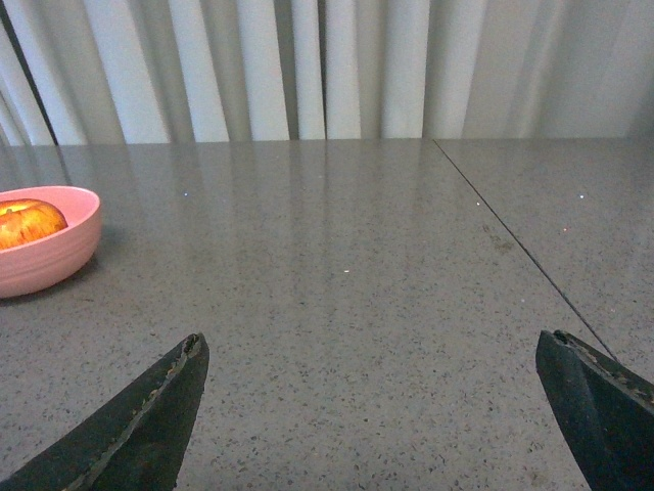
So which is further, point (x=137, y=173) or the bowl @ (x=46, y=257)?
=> Point (x=137, y=173) is further away.
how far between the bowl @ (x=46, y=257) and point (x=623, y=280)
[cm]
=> It's about 45.9 centimetres.
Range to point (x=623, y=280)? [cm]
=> The camera is 34.0 centimetres from point (x=623, y=280).
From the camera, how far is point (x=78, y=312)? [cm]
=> The depth is 30.8 centimetres.
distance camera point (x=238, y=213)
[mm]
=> It's about 462 millimetres away.
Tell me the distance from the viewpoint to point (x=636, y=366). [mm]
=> The camera is 257 millimetres from point (x=636, y=366).
